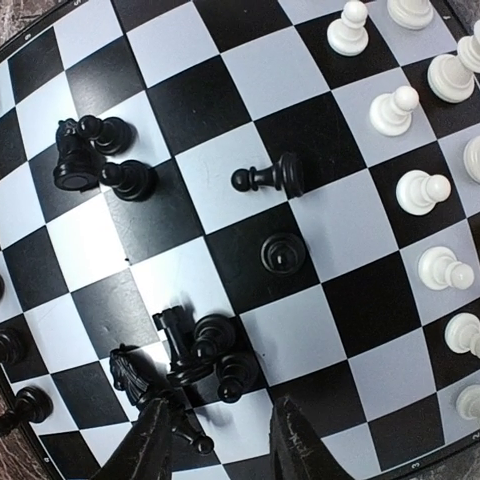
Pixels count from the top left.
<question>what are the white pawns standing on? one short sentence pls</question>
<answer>The white pawns are standing on the chessboard.</answer>
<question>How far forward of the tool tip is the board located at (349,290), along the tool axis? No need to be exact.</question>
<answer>35mm.</answer>
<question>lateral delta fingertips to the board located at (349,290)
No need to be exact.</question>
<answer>46mm right.</answer>
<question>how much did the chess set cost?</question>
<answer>I can't tell the price of the chess set from a photo.</answer>
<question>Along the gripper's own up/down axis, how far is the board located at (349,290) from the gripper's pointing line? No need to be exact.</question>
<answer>21mm up.</answer>
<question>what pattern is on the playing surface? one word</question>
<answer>Checkered</answer>
